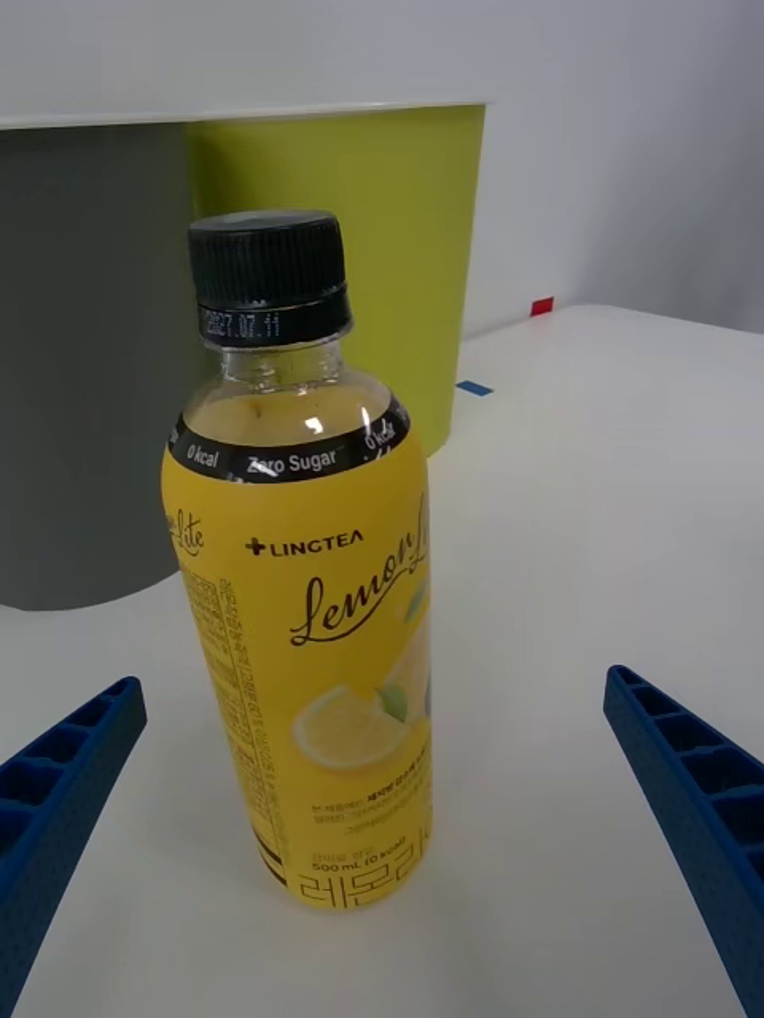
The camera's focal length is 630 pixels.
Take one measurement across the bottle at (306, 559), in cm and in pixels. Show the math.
True size ≈ 5.8 cm
Edges: (180, 564), (428, 555)
Size in the image = √((428 − 180)² + (564 − 555)²) = 248 px
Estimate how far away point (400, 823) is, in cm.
18.9
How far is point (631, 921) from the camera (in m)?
0.198
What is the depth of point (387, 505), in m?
0.132
